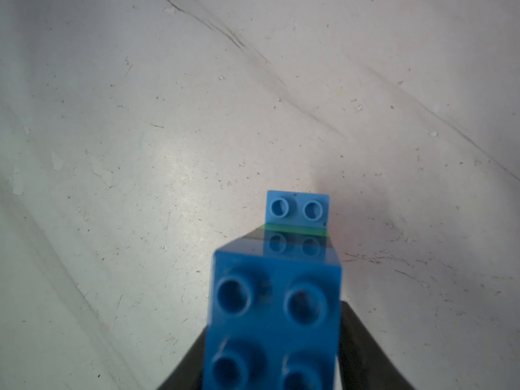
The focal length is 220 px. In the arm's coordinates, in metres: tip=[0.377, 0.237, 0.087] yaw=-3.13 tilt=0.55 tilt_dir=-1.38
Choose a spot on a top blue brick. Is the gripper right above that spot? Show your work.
Top blue brick: pixel (295, 209)
Where the gripper would land: (293, 270)
Error right in the picture ≈ 0.004 m
Error up in the picture ≈ 0.044 m
Picture right, in the arm's axes = (cos(yaw), sin(yaw)) = (cos(-3.13), sin(-3.13)) = (-1.000, -0.012)
Picture up, in the arm's axes = (-sin(yaw), cos(yaw)) = (0.012, -1.000)
Move = error right * picture right + error up * picture up = 0.004 * (-1.000, -0.012) + 0.044 * (0.012, -1.000) = (-0.003, -0.044) m
New position = tip + move = (0.377, 0.237) + (-0.003, -0.044) = (0.374, 0.193) m
Distance to move = sqrt((-0.003)^2 + (-0.044)^2) = 0.044 m
Lined up (within 0.02 m)? 0.044 >= 0.02, so no
